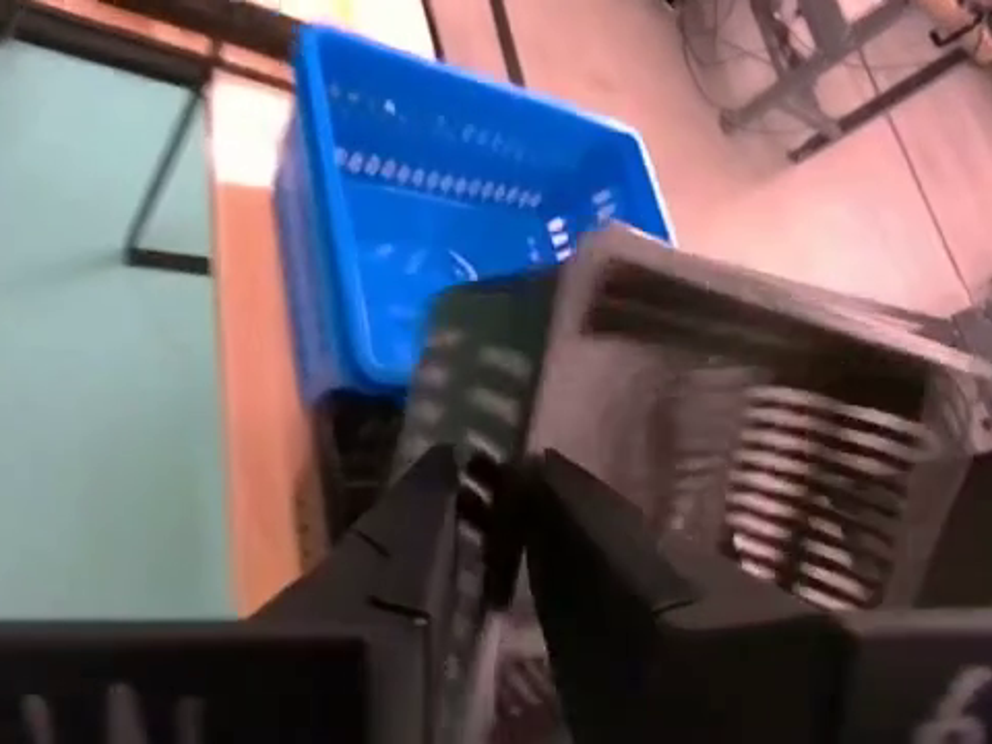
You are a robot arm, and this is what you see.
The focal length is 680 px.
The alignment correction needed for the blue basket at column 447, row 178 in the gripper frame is 0.8 cm left and 3.3 cm up.
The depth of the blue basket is 27.3 cm.
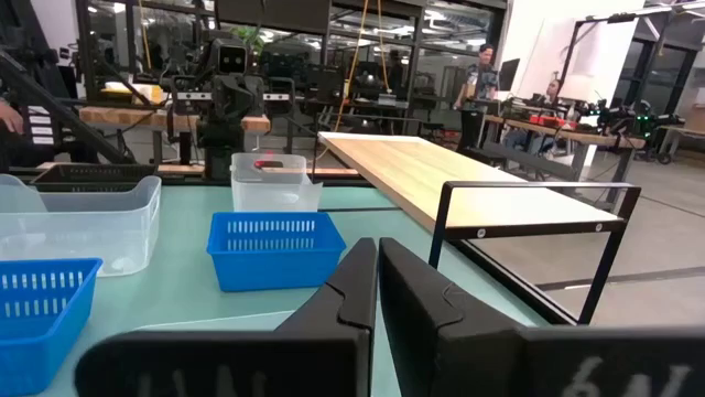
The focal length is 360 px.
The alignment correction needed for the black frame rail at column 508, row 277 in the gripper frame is 20.0 cm right and 21.1 cm down.
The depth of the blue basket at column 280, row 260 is 40.1 cm.
